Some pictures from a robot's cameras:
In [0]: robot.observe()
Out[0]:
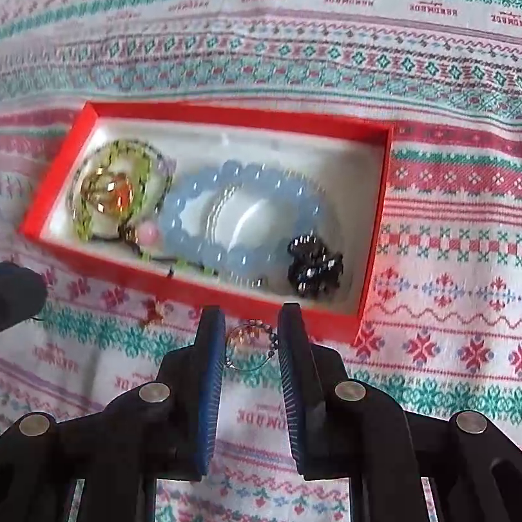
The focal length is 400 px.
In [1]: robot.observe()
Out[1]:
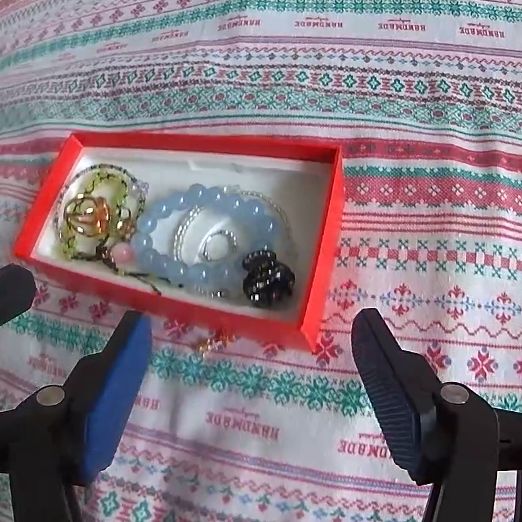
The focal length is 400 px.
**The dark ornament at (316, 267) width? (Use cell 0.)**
2.2 cm.

